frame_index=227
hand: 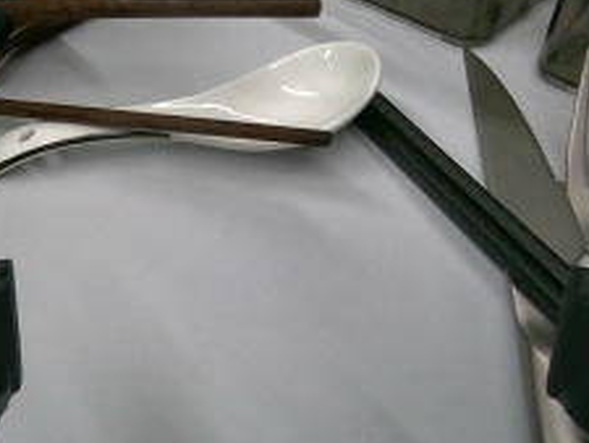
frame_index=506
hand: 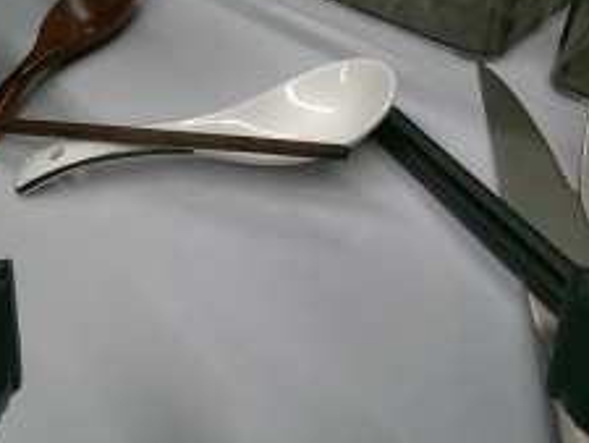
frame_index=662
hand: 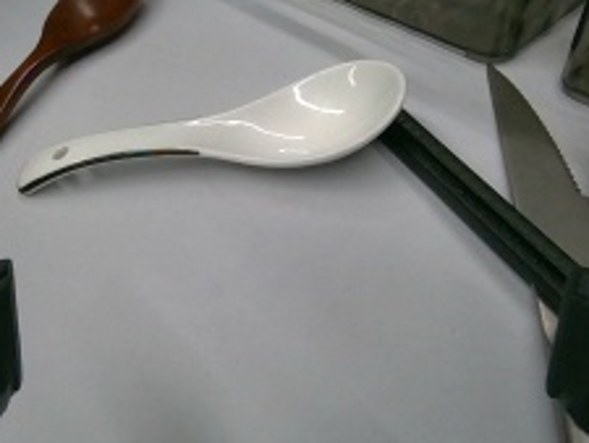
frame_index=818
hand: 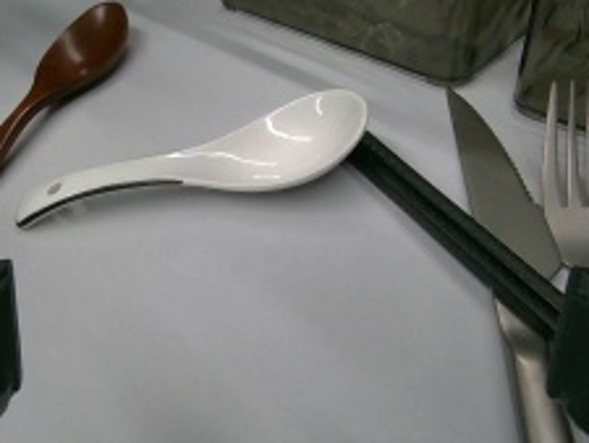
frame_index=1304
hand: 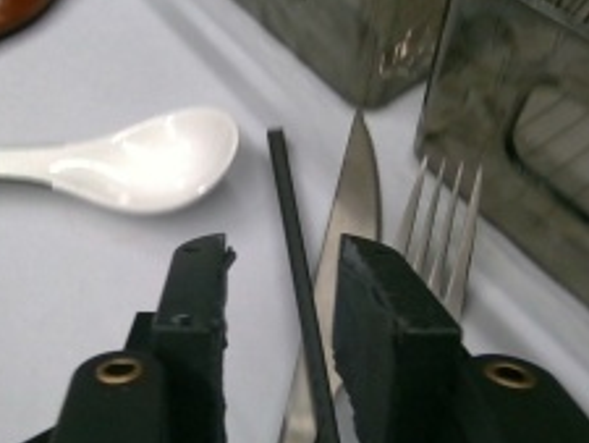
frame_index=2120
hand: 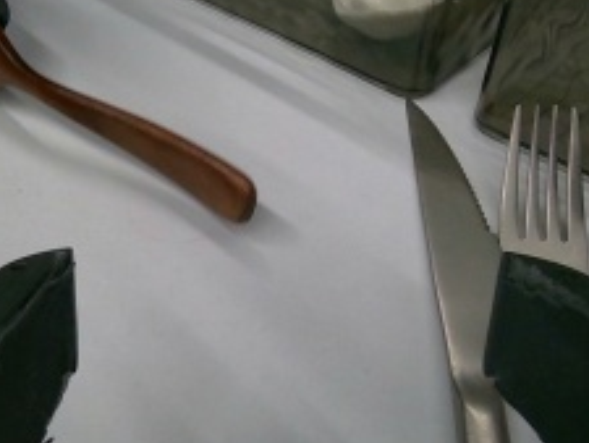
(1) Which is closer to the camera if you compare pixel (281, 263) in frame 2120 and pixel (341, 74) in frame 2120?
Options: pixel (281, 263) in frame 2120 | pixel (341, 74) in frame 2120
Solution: pixel (281, 263) in frame 2120
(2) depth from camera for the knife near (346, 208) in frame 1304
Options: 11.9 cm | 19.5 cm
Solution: 19.5 cm
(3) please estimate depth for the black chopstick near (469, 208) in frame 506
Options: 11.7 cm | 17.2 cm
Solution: 17.2 cm
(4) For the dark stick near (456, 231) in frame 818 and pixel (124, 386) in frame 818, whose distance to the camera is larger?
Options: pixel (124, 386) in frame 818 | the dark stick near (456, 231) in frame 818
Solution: the dark stick near (456, 231) in frame 818
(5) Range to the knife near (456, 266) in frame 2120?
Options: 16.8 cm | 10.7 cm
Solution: 16.8 cm
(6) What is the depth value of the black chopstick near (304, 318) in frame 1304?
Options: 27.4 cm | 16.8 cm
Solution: 16.8 cm
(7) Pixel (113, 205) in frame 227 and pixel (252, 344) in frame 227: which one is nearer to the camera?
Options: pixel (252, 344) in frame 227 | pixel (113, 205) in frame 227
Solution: pixel (252, 344) in frame 227
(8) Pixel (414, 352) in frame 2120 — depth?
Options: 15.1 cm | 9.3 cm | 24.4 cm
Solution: 15.1 cm
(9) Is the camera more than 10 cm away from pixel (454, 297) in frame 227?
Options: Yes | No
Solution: Yes
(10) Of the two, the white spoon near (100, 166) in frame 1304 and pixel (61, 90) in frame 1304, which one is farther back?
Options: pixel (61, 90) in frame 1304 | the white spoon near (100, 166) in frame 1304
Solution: pixel (61, 90) in frame 1304
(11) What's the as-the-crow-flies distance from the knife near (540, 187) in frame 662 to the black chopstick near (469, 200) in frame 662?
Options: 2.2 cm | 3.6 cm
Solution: 2.2 cm
